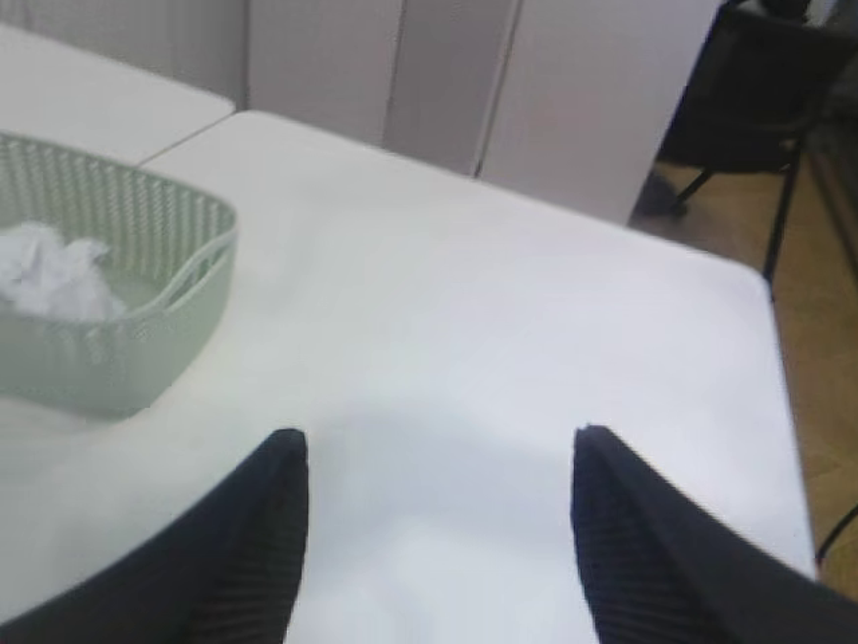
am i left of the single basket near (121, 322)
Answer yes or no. no
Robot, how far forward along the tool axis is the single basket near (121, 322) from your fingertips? Close to 20.3 centimeters.
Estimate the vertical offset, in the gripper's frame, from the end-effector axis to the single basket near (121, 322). It's 5.7 centimeters down.
